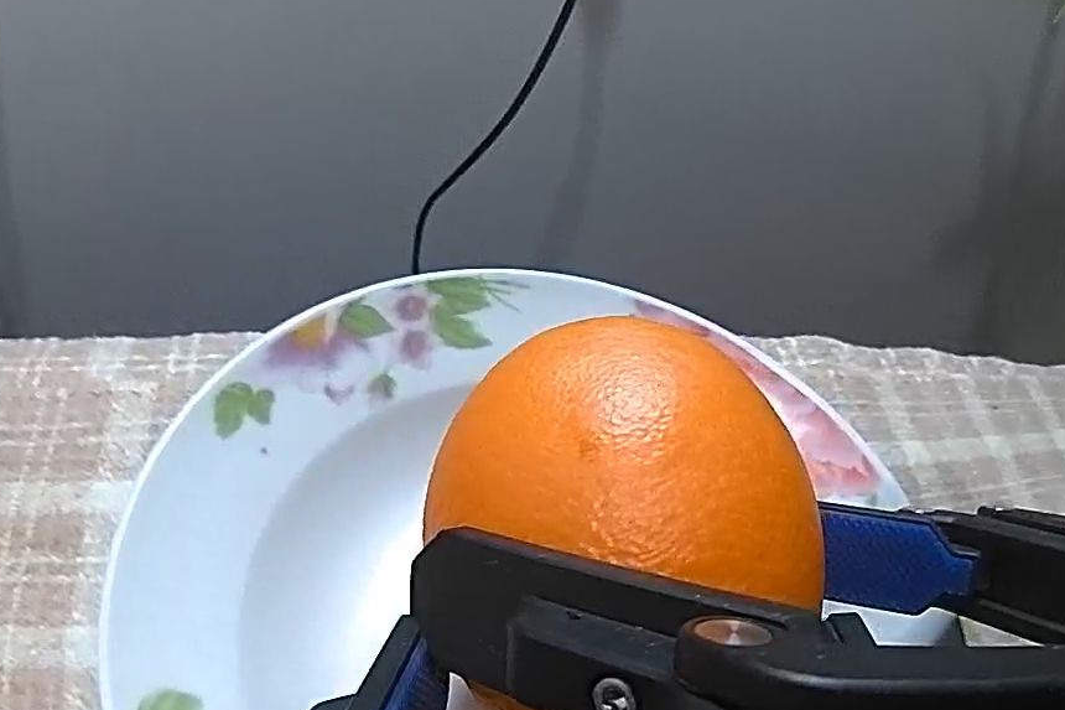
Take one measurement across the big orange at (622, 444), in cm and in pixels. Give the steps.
Real size ≈ 5.4 cm
Edges: (456, 414), (809, 479)
Size in the image = √((809 - 456)² + (479 - 414)²) = 359 px
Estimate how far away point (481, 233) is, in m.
0.369
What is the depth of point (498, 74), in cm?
29.9
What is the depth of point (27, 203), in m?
0.260
